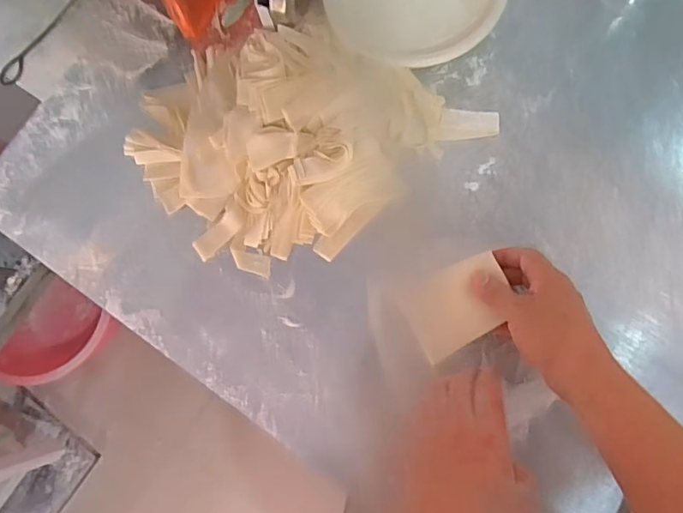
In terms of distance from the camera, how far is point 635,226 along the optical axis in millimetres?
544

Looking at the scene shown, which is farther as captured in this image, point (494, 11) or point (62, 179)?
point (62, 179)

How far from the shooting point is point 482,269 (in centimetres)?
49.2

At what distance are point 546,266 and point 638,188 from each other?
184 mm

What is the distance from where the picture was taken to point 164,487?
4.557 feet

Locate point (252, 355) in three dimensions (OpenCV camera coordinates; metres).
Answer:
(-0.097, 0.108, 0.550)

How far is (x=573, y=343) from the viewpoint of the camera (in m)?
0.389

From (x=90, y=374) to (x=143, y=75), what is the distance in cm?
109.3

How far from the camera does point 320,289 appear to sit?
0.555 meters

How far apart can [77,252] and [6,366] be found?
1078 mm

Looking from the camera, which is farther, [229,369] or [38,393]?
[38,393]

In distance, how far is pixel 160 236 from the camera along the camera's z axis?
584mm

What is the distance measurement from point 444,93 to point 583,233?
0.221m

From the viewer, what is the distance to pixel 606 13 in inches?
22.78

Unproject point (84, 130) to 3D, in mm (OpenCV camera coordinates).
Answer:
(-315, -154, 616)

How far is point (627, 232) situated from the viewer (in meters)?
0.544

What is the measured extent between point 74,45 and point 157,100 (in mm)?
147

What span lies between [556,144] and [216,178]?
384 millimetres

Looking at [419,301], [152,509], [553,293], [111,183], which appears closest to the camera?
[553,293]

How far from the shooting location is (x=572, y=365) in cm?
38.3

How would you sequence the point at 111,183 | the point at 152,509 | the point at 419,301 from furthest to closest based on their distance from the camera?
1. the point at 152,509
2. the point at 111,183
3. the point at 419,301

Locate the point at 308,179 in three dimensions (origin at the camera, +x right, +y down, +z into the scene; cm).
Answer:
(-3.4, -8.1, 52.9)

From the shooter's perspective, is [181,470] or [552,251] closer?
[552,251]
